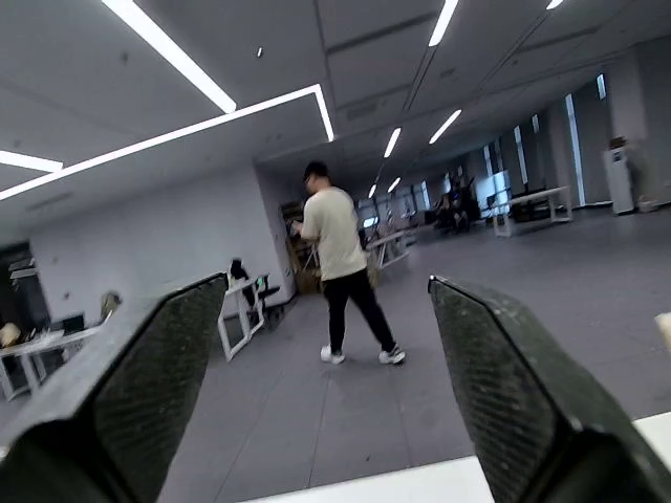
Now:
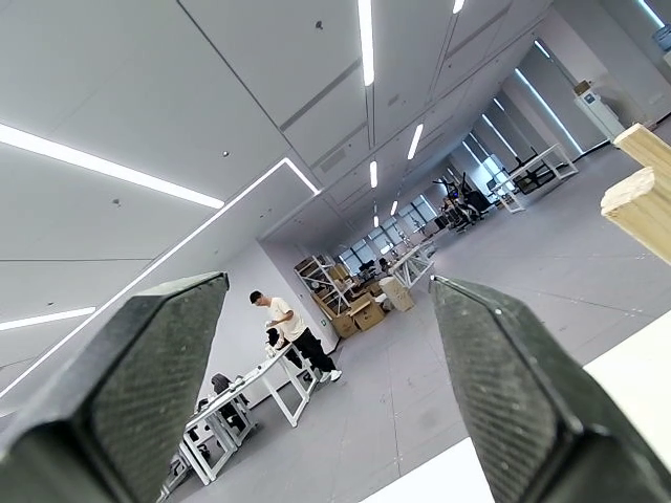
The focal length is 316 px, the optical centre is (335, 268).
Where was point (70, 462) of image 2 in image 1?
on the gripper
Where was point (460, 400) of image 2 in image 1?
on the gripper
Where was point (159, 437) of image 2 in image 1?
on the gripper
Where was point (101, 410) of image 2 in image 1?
on the gripper
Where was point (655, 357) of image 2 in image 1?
hidden
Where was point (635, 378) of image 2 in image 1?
hidden
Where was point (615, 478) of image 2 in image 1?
on the gripper
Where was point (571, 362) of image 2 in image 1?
on the gripper
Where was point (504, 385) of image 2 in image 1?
on the gripper
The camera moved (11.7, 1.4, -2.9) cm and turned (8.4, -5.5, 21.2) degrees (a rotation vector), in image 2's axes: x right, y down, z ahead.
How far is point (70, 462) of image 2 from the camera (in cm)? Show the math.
In image 1: it moves with the camera, so can't triangulate
Estimated depth ≈ 4.6 cm
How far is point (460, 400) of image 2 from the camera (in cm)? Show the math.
In image 1: it moves with the camera, so can't triangulate
Estimated depth ≈ 8.2 cm
